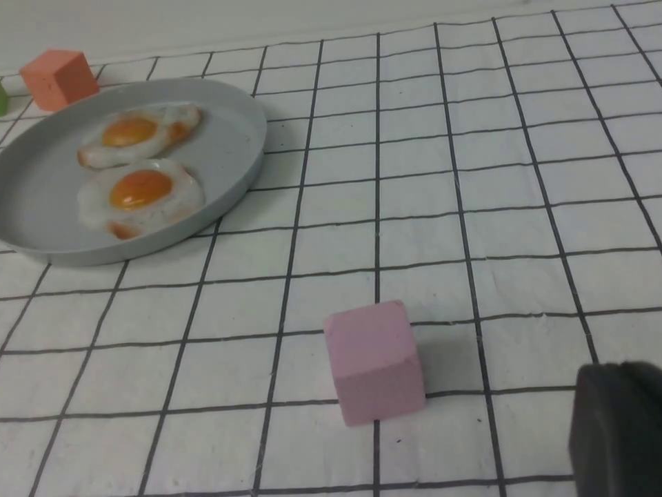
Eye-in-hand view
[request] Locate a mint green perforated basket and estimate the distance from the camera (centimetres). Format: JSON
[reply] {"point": null, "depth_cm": null}
[request] Point to a pink block. Format: JSON
[reply] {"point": [374, 359]}
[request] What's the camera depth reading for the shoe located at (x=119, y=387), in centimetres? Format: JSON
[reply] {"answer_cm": null}
[request] Guess how far the spot at (x=211, y=200) is from the lens. I need it in centimetres. Format: JSON
[reply] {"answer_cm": 39.0}
